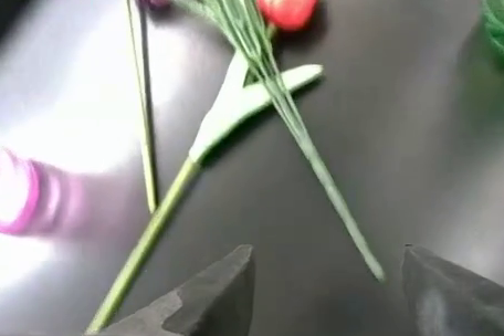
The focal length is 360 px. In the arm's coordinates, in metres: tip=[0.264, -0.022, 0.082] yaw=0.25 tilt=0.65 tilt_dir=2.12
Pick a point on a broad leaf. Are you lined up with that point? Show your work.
Broad leaf: pixel (237, 106)
Spot straight below the gripper: (353, 276)
Gap right in the image ~ -0.065 m
Gap up in the image ~ 0.103 m
Image right, in the arm's axes = (cos(yaw), sin(yaw)) = (cos(0.25), sin(0.25)) = (0.969, 0.247)
Image up, in the arm's axes = (-sin(yaw), cos(yaw)) = (-0.247, 0.969)
Move = gap right * image right + gap up * image up = -0.065 * (0.969, 0.247) + 0.103 * (-0.247, 0.969) = (-0.088, 0.084) m
New position = tip + move = (0.264, -0.022) + (-0.088, 0.084) = (0.176, 0.062) m
Distance to move = sqrt((-0.088)**2 + 0.084**2) = 0.122 m
Lined up (within 0.02 m)? 0.122 >= 0.02, so no
